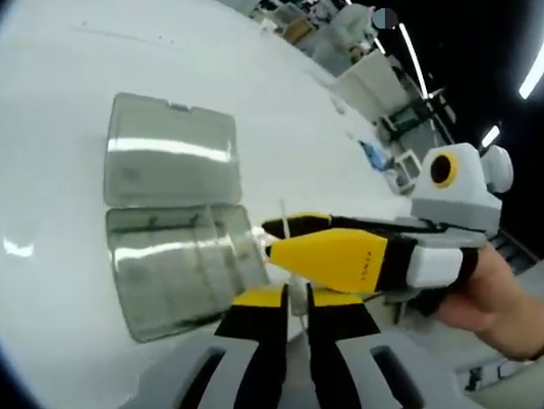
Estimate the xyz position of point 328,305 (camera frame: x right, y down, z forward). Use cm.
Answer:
(2.3, 4.3, 8.2)

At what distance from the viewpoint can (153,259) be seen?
206 millimetres

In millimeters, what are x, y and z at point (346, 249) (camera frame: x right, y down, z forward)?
(30, 18, 82)

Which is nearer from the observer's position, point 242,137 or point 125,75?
point 125,75

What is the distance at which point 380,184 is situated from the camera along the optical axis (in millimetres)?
909

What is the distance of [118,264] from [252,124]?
357mm

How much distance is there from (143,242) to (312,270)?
0.653 feet

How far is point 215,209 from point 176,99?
0.217 meters

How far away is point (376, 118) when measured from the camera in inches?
58.27

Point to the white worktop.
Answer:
(49, 74)

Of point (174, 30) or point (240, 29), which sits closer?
point (174, 30)

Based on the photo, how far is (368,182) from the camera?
79.3 cm

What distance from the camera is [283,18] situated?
2042 millimetres

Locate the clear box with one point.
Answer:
(181,268)

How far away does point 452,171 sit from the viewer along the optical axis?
0.383 feet

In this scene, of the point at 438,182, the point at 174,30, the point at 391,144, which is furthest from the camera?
the point at 391,144

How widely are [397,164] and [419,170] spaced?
0.465ft

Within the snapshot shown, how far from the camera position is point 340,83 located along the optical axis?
3.267 feet

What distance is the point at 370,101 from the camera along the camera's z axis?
122.3cm
